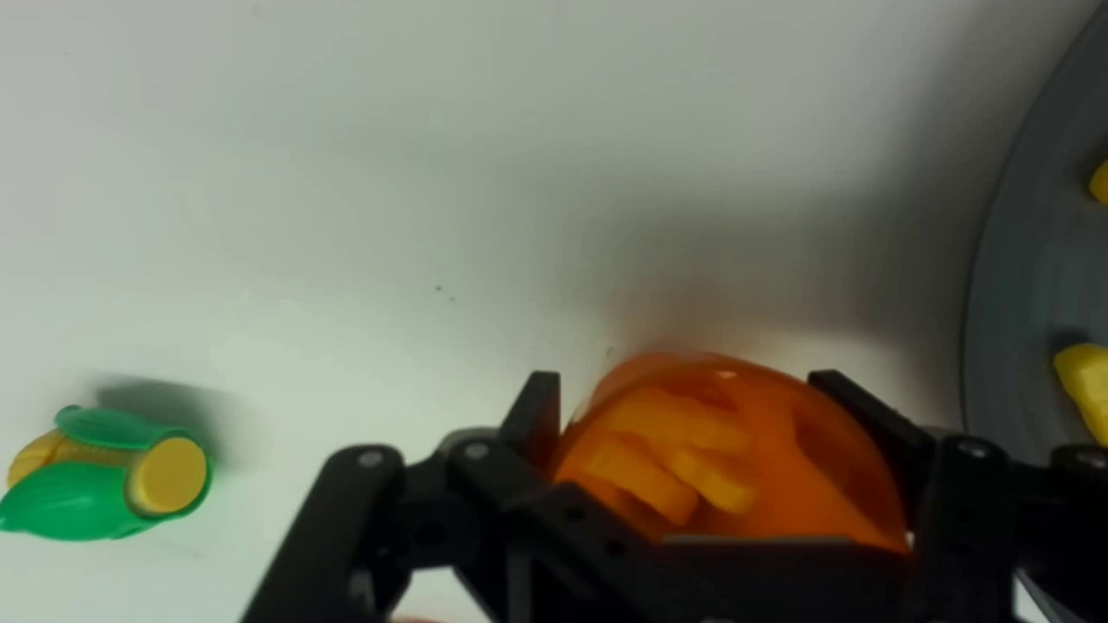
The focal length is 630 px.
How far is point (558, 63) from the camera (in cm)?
18.7
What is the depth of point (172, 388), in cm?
24.1
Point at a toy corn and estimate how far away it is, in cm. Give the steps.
Position in the image: (104, 472)
Edge pixels: (101, 539), (114, 410)
Size in the image = √((114 - 101)² + (539 - 410)²) = 130 px
Real size ≈ 4.3 cm
Depth = focal length · real size / size in the image = 630 · 4.3 / 130 = 20.8 cm
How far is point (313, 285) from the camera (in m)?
0.219
